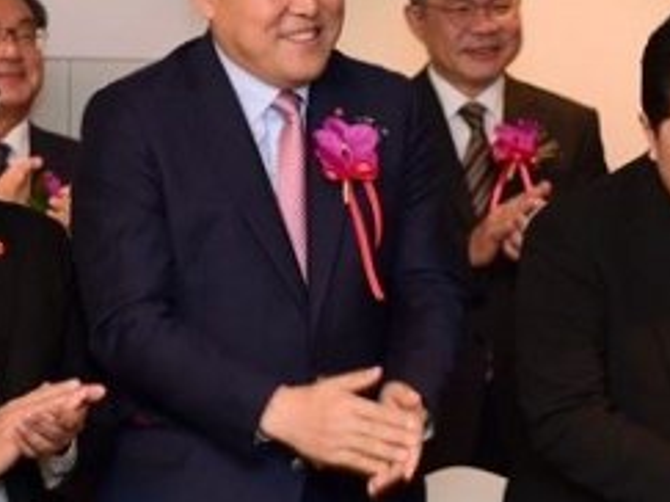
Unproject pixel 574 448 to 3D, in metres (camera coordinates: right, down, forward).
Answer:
(0.35, 0.29, 3.88)

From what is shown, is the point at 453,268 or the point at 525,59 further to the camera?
the point at 525,59

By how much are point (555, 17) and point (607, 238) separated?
3485mm

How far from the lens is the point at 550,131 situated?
231 inches

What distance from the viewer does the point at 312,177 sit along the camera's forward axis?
3.95 metres

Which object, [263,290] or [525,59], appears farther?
[525,59]

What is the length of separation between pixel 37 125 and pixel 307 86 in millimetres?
2456

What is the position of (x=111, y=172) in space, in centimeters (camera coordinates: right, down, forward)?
(-33, -12, 389)

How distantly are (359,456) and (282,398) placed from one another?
0.45ft

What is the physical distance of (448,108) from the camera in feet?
19.2

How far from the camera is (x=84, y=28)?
22.3 ft

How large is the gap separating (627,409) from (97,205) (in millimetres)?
849

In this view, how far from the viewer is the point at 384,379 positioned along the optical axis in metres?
3.91

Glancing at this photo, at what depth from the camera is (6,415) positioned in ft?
12.3

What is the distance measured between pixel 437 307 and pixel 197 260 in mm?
384

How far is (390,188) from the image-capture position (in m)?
4.02

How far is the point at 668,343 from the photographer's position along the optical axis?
3.91m

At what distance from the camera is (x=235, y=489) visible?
12.6ft

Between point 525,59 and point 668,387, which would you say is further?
point 525,59

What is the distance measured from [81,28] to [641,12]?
167 cm

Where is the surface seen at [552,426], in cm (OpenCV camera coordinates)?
(32, 26, 392)
